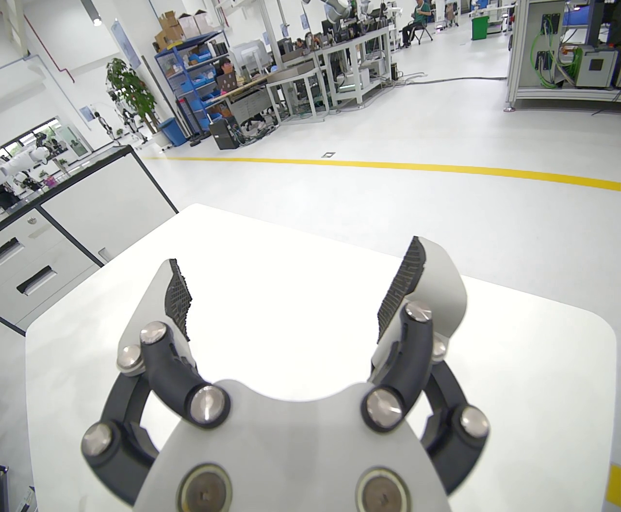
how far away is the bare table at 510,348 from the camera in this shot
(Unit: mm)
Answer:
Approximately 247 mm
Need depth of the grey drawer cabinet at 63,227 from the camera. (Unit: mm)
Answer:
Approximately 756 mm
Are the camera and the spot at 438,158 separated by more than 800 mm?
Answer:
Yes
depth from camera for the spot at 138,180
(Unit: mm)
Answer:
Approximately 901 mm
Need depth of the spot at 137,116 from the camera. (Unit: mm)
Answer:
Approximately 5231 mm
Estimate the distance from the camera to the spot at 440,193. (Unit: mm)
Answer:
Approximately 1470 mm
For this image, determine the depth of the spot at 92,437. (Unit: mm)
Answer:
Approximately 58 mm
Estimate how far the grey drawer cabinet at 63,227 lies from the bare table at 510,348 in the physical scene. (Unit: mm)
Answer:
Approximately 1181 mm
